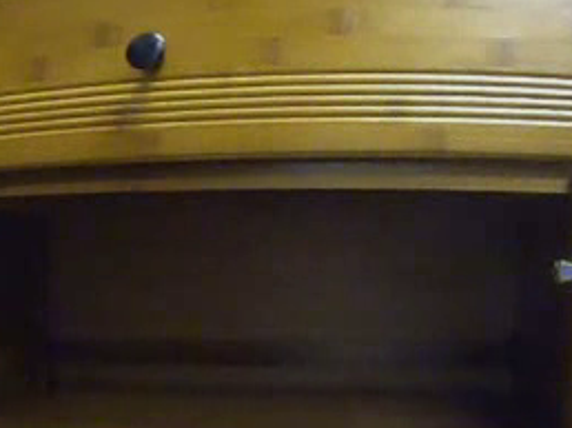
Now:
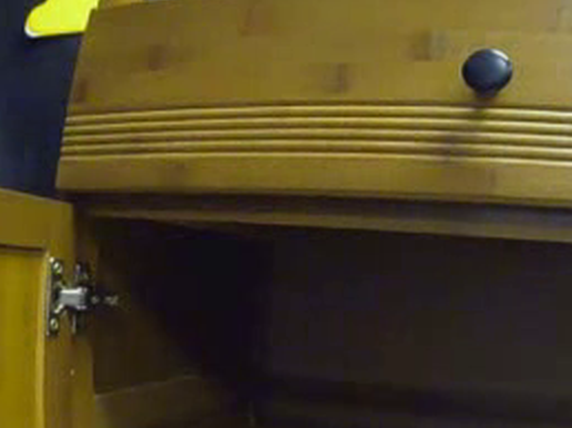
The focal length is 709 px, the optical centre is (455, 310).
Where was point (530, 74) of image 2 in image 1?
[184, 49]
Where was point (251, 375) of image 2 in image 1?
[38, 343]
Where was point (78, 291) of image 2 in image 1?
out of view
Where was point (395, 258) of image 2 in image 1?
[156, 223]
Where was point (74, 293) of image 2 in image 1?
out of view
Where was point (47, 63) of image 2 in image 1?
out of view
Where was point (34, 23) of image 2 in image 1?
out of view
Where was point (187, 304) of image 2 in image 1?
out of view
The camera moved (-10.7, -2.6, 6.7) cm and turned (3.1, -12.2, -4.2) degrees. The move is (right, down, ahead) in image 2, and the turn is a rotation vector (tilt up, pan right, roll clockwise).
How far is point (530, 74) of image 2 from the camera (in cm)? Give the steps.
Same point in image 1: (184, 49)
Lens distortion: too large to triangulate
Estimated depth: about 36.3 cm
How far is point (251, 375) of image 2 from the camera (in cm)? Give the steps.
Same point in image 1: (38, 343)
Lens distortion: too large to triangulate
Estimated depth: about 76.4 cm
